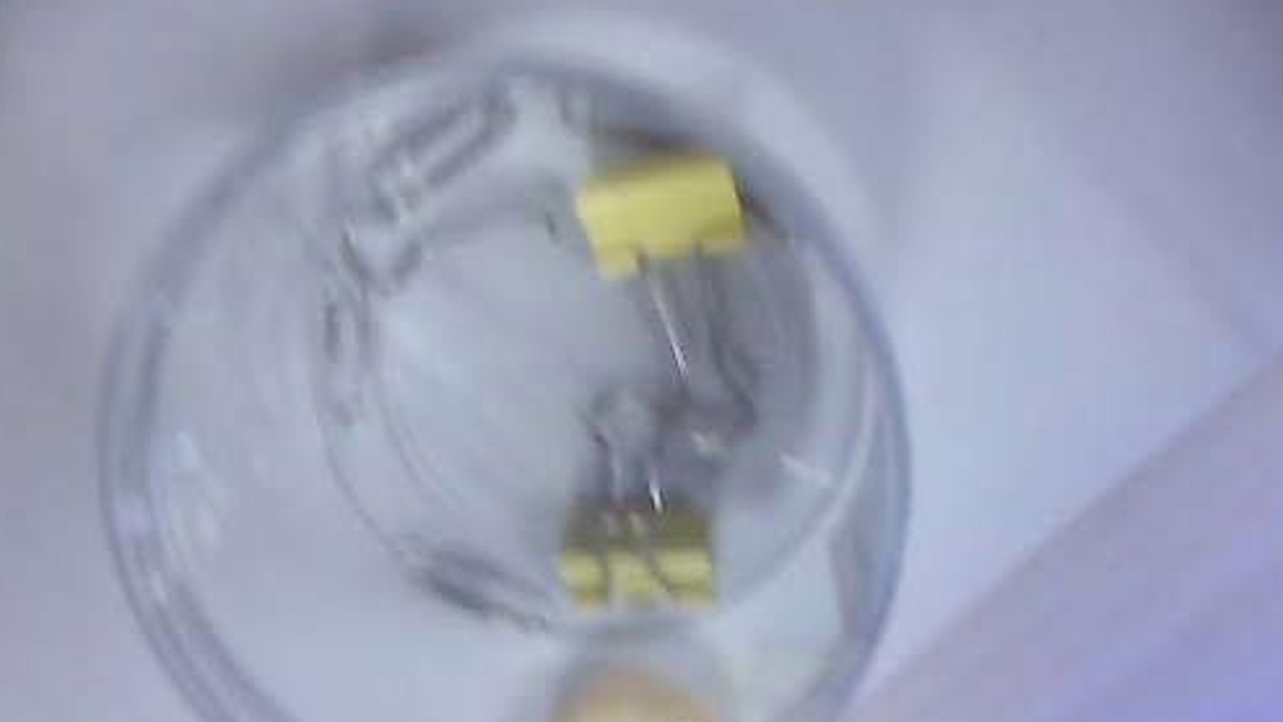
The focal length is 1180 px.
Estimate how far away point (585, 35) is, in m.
0.194
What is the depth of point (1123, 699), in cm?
26.7
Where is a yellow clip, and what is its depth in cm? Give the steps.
Position in the image: (668, 203)
Opposite edges: (585, 227), (737, 193)
Size in pixels = √((737 - 585)² + (227 - 193)²) = 156 px
Physical size ≈ 2.5 cm
Depth = focal length · physical size / size in pixels = 1180 · 2.5 / 156 = 18.9 cm
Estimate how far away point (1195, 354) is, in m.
0.195
